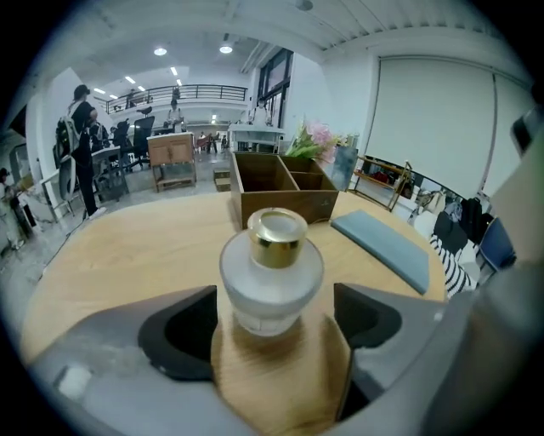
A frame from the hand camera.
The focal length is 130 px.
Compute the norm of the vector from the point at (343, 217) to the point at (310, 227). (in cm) 9.6 centimeters
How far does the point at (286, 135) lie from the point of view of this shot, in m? 2.861 meters
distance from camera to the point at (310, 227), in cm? 23.9 centimeters
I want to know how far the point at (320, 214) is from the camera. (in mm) 248 millimeters
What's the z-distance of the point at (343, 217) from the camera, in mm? 270 millimeters
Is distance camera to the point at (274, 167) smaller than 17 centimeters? no
